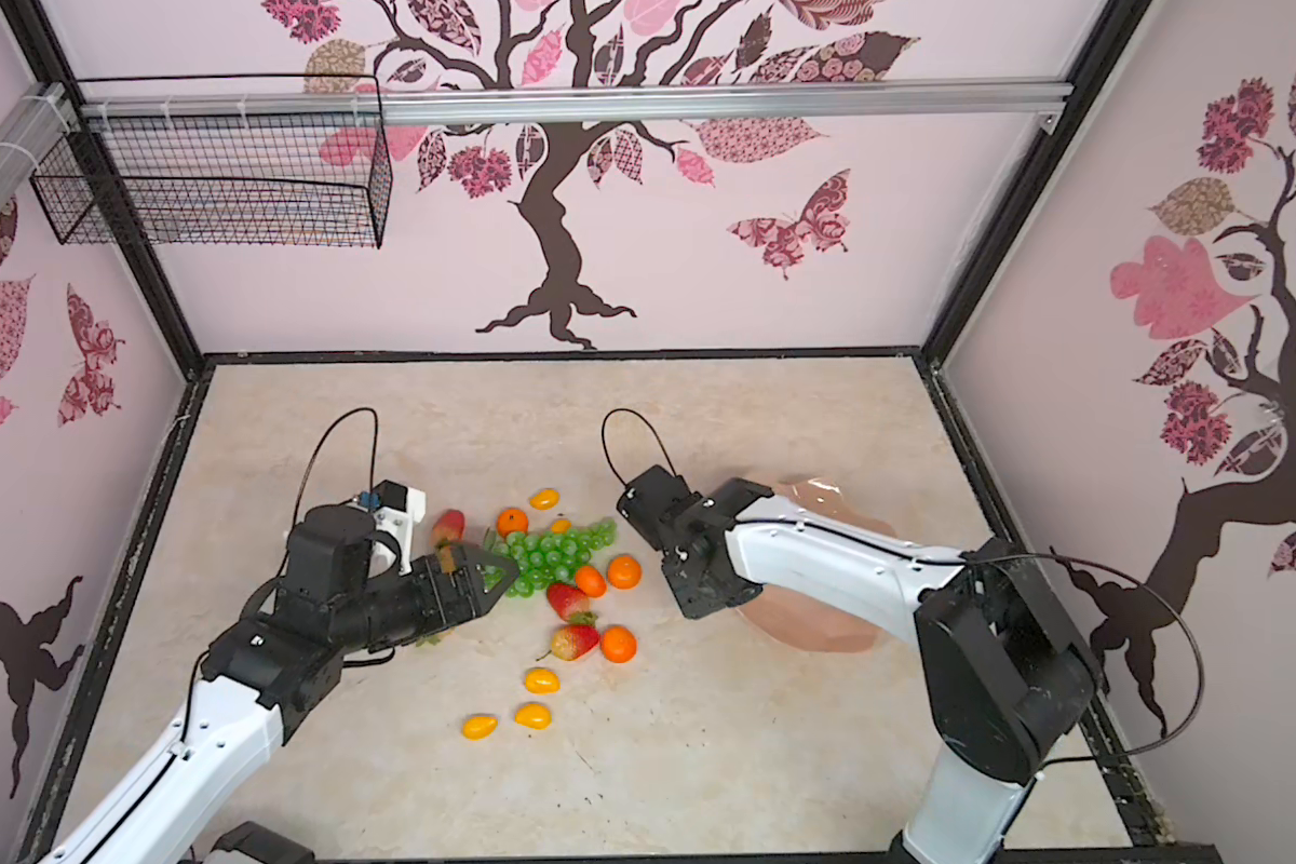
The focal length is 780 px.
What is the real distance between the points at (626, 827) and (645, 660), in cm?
18.2
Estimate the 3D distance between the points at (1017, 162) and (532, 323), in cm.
69.3
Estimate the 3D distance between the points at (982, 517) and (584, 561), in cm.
54.7
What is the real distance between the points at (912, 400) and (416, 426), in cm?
74.6
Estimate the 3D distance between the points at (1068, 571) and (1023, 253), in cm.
43.2
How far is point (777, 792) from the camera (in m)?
0.830
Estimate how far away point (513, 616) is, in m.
0.956
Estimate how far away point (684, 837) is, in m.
0.803
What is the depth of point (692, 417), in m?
1.164
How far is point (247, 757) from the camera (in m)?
0.523
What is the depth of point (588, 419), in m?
1.161
